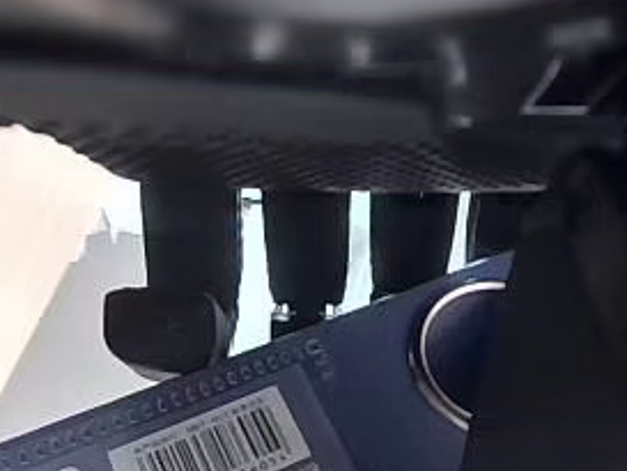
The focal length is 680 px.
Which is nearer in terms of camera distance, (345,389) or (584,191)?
(584,191)

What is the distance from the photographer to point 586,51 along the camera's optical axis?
0.160 feet

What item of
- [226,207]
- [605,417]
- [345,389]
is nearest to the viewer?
[605,417]

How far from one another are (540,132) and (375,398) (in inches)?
2.01

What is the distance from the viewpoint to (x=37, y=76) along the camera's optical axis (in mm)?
56

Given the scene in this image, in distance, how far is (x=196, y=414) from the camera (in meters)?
0.098

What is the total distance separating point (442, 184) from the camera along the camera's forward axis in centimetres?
7.9

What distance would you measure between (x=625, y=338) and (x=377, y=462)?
0.053 metres

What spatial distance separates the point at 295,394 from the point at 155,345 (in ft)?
0.125

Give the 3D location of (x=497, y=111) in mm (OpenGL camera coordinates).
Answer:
(14, 9, -54)

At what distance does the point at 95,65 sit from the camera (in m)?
0.054

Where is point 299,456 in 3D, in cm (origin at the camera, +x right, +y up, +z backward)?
(-0.2, -3.0, -9.2)

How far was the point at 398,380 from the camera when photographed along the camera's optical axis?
3.79 inches

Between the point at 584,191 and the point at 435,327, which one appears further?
the point at 435,327

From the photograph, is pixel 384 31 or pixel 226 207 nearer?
pixel 384 31

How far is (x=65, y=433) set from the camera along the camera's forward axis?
9.7 cm

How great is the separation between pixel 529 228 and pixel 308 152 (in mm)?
29

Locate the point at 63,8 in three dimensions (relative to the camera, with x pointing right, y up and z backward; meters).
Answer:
(-0.017, 0.015, -0.050)

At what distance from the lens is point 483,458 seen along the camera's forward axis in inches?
2.32

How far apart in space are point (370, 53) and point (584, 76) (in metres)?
0.015

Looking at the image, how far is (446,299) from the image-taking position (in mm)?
104

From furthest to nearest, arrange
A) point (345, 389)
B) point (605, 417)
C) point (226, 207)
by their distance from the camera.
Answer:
point (226, 207)
point (345, 389)
point (605, 417)

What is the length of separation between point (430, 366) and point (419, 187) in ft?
0.095
